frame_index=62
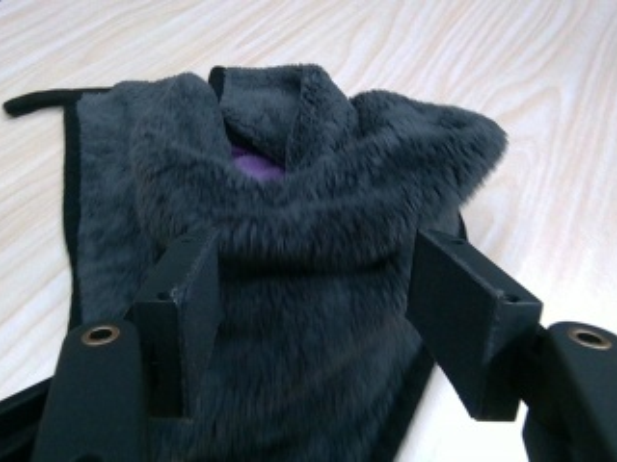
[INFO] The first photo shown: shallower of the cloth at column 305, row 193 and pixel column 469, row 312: pixel column 469, row 312
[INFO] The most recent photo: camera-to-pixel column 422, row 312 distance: 0.098 metres
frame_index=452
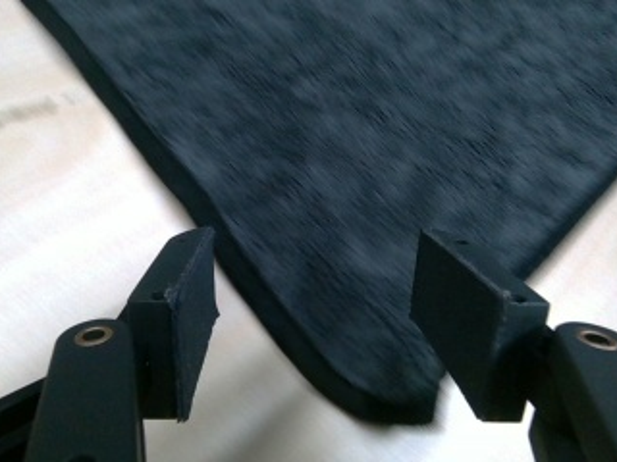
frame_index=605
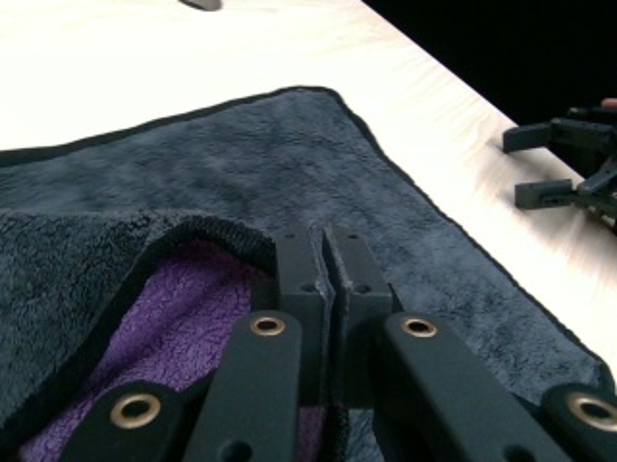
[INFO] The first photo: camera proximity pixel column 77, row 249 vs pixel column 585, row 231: pixel column 77, row 249
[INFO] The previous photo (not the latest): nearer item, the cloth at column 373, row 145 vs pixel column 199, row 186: pixel column 199, row 186
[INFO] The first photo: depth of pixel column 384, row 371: 0.153 metres
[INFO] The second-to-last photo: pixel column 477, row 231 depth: 0.179 metres
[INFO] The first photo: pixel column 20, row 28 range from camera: 0.282 metres
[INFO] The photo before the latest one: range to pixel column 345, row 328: 0.145 metres
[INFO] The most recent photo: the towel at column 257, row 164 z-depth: 0.261 metres
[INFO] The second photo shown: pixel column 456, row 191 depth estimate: 0.188 metres
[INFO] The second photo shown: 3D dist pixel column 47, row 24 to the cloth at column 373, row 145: 0.164 metres
